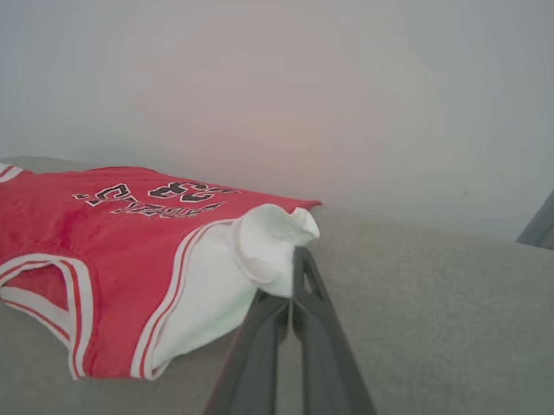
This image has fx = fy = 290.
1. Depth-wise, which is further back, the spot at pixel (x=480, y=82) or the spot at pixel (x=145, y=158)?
The spot at pixel (x=145, y=158)
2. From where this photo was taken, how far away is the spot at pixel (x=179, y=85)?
Approximately 450 millimetres
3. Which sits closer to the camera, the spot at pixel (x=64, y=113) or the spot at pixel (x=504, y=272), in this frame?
The spot at pixel (x=504, y=272)
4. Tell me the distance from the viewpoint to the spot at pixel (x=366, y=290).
Approximately 276 millimetres
